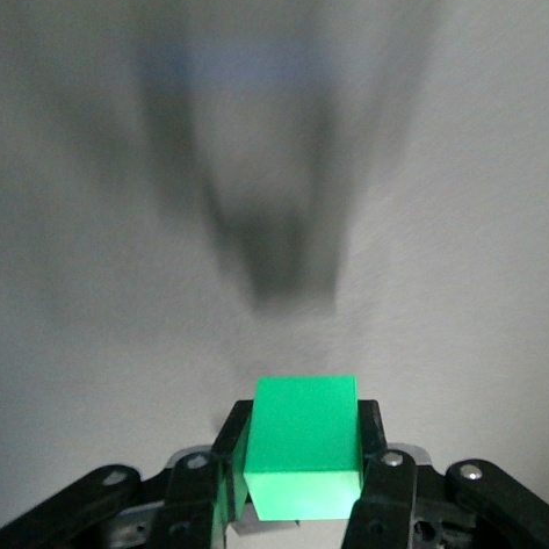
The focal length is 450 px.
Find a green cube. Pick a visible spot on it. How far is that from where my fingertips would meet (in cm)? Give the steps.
Where the fingertips would meet: at (307, 445), depth ~ 16.4 cm
Green cube: at (304, 445), depth ~ 13.3 cm
Forward = object depth - fingertip depth = 13.3 - 16.4 = -3.1 cm
Right of the fingertips ~ 0.1 cm
Down from the fingertips ~ -1.2 cm
Distance = sqrt(forward**2 + right**2 + down**2) = sqrt((-3.1)**2 + 0.1**2 + (-1.2)**2) = 3.3 cm
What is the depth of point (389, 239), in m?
0.171
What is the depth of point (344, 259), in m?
0.176
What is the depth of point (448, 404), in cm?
23.6
